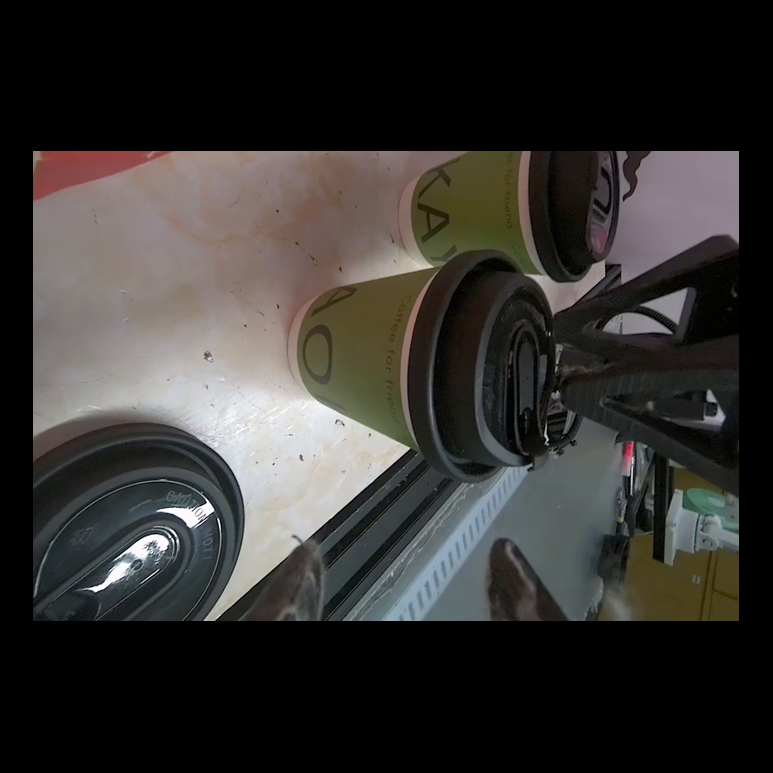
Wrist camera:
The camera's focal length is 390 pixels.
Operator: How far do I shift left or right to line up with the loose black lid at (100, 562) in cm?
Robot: left by 10.3
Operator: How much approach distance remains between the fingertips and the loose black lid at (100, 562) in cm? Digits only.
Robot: 2.9
